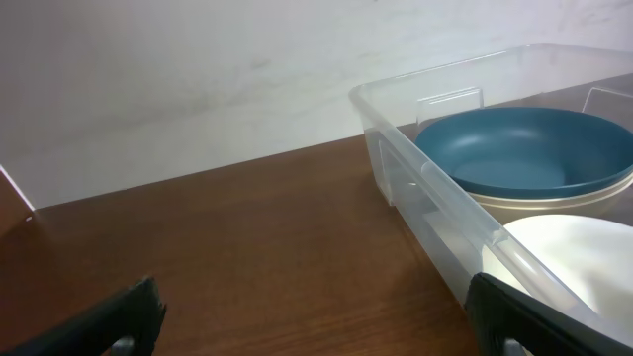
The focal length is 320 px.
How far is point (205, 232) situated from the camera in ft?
1.49

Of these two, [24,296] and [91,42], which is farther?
[91,42]

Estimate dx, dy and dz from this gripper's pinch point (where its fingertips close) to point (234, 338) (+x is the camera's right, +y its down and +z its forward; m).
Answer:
(-0.075, 0.112, 0.197)

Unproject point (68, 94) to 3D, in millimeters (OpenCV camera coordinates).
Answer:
(-437, -149, 558)

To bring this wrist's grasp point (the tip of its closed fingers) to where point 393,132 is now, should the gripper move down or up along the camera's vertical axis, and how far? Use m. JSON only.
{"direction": "up", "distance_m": 0.077}

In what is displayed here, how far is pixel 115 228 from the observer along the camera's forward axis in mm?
514

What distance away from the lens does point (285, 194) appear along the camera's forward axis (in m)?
0.50

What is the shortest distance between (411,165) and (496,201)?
102mm

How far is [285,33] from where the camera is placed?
543 mm

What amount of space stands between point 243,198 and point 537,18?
60.3 cm

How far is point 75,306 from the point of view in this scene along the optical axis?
37.3 cm

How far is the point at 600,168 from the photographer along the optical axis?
1.069 feet

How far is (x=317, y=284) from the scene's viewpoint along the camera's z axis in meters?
0.33

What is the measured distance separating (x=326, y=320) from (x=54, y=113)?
608mm

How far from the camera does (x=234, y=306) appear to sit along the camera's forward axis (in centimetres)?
32.6

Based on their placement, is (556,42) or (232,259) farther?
(556,42)

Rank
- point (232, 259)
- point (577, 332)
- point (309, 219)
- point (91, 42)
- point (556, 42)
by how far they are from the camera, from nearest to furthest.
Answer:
point (577, 332)
point (232, 259)
point (309, 219)
point (91, 42)
point (556, 42)

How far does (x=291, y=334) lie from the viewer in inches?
11.20

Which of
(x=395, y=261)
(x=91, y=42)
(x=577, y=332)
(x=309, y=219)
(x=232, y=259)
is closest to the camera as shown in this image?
(x=577, y=332)

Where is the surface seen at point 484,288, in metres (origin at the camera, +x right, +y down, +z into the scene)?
(0.046, 0.030, 0.087)

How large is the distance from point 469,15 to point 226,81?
0.44m

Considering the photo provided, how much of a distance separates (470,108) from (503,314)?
0.42 m

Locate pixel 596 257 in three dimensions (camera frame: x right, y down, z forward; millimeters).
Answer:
(205, 57, 233)

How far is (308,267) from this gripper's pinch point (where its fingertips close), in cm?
26.5

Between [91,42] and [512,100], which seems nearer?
[512,100]

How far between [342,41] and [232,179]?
0.31 m

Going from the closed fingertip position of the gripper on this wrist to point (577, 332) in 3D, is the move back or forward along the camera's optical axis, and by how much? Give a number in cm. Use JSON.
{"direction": "back", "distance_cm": 3.4}
